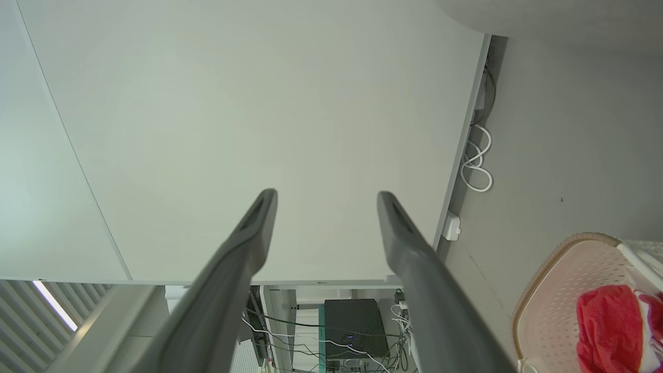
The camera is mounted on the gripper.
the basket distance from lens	0.394 meters.
